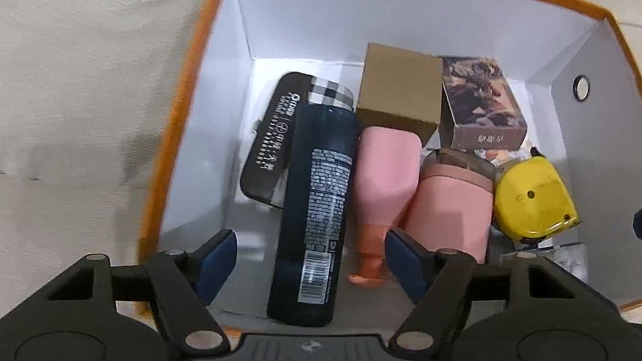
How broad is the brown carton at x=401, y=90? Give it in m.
The brown carton at x=401, y=90 is roughly 0.058 m across.
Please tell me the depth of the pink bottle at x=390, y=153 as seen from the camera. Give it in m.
The distance between the lens and the pink bottle at x=390, y=153 is 0.222 m.
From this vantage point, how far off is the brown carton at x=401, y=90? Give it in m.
Measured from the camera, the brown carton at x=401, y=90 is 0.237 m away.
